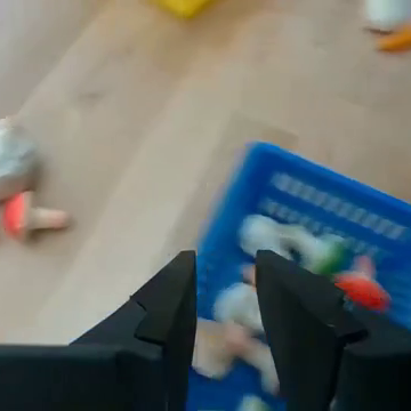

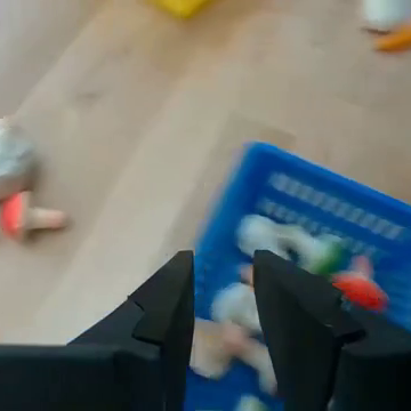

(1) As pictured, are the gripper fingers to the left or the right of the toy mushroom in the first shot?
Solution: Right
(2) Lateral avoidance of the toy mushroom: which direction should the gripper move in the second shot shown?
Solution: Right
